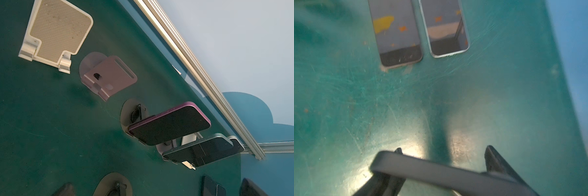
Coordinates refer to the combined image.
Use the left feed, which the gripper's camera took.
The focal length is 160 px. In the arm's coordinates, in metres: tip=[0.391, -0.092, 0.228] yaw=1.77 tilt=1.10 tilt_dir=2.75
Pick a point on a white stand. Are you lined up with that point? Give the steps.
White stand: pixel (57, 28)
Going straight down, the gripper lands at: (41, 175)
Error right in the picture ~ -0.037 m (measured in the arm's xy plane; from this camera angle, the point appears right of the landing spot)
Error up in the picture ~ 0.173 m
Picture right, in the arm's axes = (cos(yaw), sin(yaw)) = (cos(1.77), sin(1.77)) = (-0.198, 0.980)
Picture up, in the arm's axes = (-sin(yaw), cos(yaw)) = (-0.980, -0.198)
Move = error right * picture right + error up * picture up = -0.037 * (-0.198, 0.980) + 0.173 * (-0.980, -0.198) = (-0.162, -0.071) m
Target = tip + move = (0.391, -0.092) + (-0.162, -0.071) = (0.229, -0.163) m
Distance to move = sqrt((-0.162)**2 + (-0.071)**2) = 0.177 m
Lined up (within 0.02 m)? 0.177 >= 0.02, so no
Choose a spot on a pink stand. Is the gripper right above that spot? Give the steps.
Pink stand: pixel (107, 75)
Going straight down, the gripper lands at: (41, 175)
Error right in the picture ~ 0.049 m
Error up in the picture ~ 0.142 m
Picture right, in the arm's axes = (cos(yaw), sin(yaw)) = (cos(1.77), sin(1.77)) = (-0.198, 0.980)
Picture up, in the arm's axes = (-sin(yaw), cos(yaw)) = (-0.980, -0.198)
Move = error right * picture right + error up * picture up = 0.049 * (-0.198, 0.980) + 0.142 * (-0.980, -0.198) = (-0.149, 0.020) m
Target = tip + move = (0.391, -0.092) + (-0.149, 0.020) = (0.242, -0.072) m
Distance to move = sqrt((-0.149)**2 + 0.020**2) = 0.150 m
Lined up (within 0.02 m)? 0.150 >= 0.02, so no
